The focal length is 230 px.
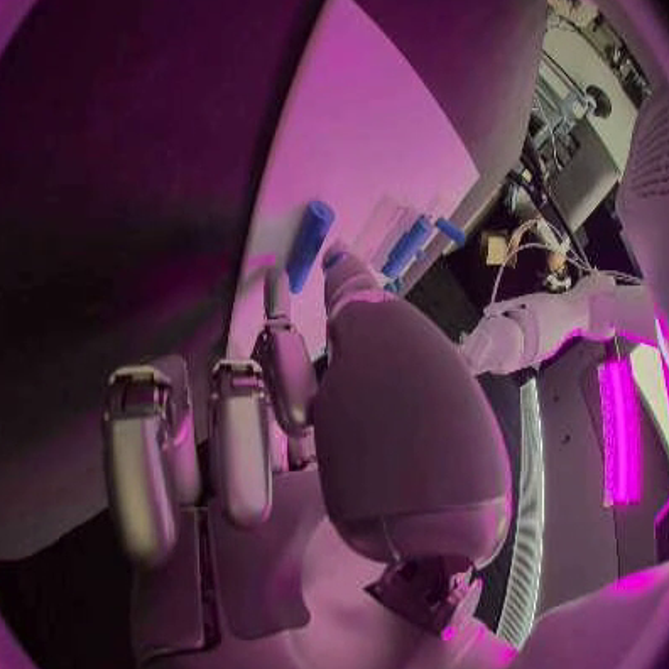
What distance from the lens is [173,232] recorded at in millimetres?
71

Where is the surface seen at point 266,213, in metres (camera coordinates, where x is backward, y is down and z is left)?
(-0.096, -0.045, 0.031)

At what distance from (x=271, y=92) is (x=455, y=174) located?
0.809 ft

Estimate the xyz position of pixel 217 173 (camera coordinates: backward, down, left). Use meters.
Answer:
(-0.069, -0.048, 0.043)

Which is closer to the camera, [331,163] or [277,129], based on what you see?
[277,129]

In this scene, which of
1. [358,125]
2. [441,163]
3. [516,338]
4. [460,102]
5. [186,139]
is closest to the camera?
[186,139]

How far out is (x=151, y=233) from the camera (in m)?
0.06

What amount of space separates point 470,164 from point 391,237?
0.17m

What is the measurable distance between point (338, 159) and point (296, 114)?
0.122ft

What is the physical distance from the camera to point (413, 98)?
3.85 inches

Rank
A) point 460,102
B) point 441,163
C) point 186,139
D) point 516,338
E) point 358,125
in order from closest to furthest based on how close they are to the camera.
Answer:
point 186,139 < point 358,125 < point 460,102 < point 441,163 < point 516,338

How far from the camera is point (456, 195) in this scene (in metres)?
0.29

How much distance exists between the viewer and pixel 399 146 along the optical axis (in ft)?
0.41

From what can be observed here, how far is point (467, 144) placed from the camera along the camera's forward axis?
184mm

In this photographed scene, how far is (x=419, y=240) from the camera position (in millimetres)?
197

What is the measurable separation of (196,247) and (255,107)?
0.172ft

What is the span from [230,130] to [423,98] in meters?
0.11

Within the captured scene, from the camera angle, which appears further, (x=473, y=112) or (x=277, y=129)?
(x=473, y=112)

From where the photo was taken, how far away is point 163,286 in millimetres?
84

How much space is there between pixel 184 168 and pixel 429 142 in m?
0.17

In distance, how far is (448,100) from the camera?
0.12 metres

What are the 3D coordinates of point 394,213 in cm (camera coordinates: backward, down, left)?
(-16.3, -7.4, -4.6)

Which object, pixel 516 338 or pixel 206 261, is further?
pixel 516 338
